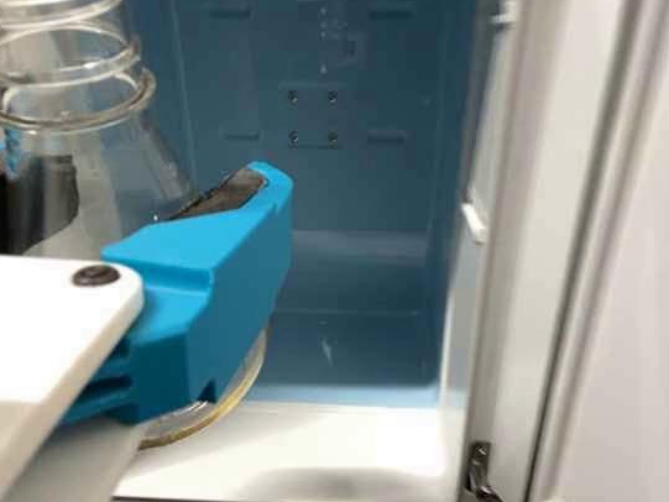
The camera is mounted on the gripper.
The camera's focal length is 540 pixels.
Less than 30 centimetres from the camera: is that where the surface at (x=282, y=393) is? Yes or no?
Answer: No.
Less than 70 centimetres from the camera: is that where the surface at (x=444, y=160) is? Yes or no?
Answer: Yes.
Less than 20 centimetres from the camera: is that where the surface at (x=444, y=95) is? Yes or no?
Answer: No.
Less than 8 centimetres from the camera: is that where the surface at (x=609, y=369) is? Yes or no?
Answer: No.
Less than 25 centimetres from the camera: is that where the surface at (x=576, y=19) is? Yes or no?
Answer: Yes.
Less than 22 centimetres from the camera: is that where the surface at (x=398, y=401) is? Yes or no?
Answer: No.
